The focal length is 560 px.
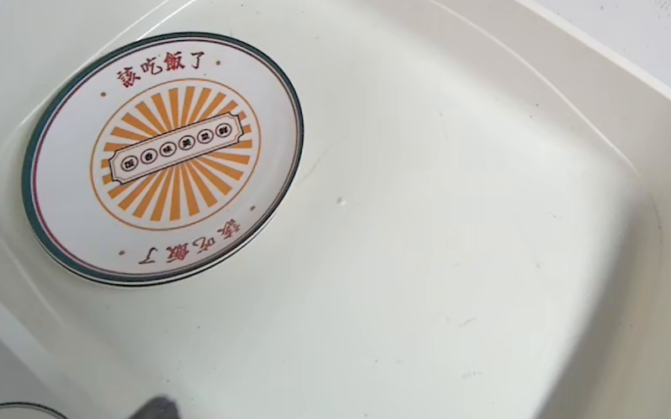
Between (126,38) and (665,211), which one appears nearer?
(665,211)

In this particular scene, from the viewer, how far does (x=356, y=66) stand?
0.46m

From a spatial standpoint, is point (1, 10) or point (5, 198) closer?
point (1, 10)

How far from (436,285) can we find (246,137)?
170 mm

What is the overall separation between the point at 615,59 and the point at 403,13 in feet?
0.59

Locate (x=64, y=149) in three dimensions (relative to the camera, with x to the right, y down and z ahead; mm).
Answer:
(-181, -44, 438)

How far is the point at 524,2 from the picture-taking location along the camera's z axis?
1.202 feet

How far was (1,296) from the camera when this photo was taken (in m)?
0.33

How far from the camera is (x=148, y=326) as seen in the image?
0.40 metres

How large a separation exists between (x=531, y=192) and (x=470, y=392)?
0.448 ft

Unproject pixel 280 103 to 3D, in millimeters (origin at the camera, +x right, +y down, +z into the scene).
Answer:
(-38, -76, 434)

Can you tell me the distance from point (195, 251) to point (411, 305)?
14.2cm

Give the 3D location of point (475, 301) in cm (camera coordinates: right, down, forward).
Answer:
(9.6, 5.6, 38.5)

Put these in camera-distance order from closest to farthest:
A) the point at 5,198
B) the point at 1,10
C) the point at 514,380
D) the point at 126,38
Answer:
the point at 514,380, the point at 1,10, the point at 5,198, the point at 126,38

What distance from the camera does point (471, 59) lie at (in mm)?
432

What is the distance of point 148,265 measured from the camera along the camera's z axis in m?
0.40

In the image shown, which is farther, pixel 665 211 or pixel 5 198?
pixel 5 198

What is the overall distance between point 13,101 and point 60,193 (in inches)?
2.78

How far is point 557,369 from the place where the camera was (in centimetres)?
36.5

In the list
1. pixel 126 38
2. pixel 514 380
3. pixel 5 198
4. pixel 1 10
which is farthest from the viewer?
pixel 126 38

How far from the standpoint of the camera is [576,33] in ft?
1.16

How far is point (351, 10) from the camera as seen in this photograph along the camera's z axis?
0.47m

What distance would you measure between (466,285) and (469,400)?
66 millimetres
